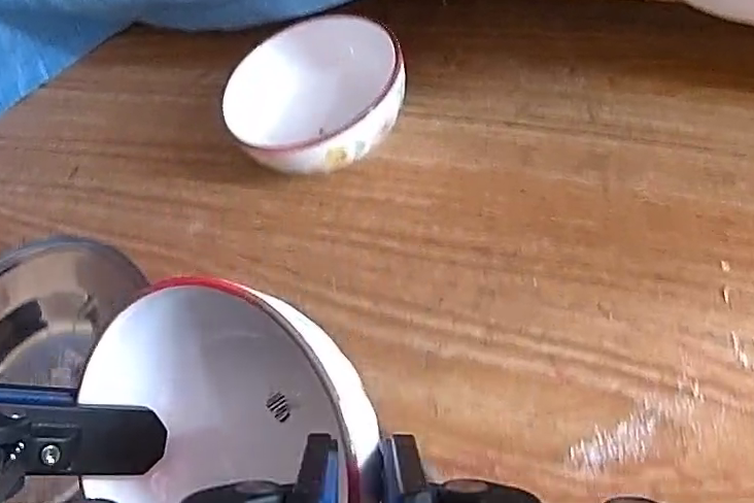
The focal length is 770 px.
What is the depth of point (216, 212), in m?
0.357
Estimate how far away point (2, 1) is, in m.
0.449
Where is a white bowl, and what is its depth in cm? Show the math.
Pixel: (313, 99)
Edge pixels: (230, 131), (402, 61)
Size in the image = sqrt((402 - 230)^2 + (131 - 61)^2) = 186 px
Actual size ≈ 8.3 cm
Depth = focal length * actual size / size in the image = 770 * 8.3 / 186 = 34.4 cm
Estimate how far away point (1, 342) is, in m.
0.336
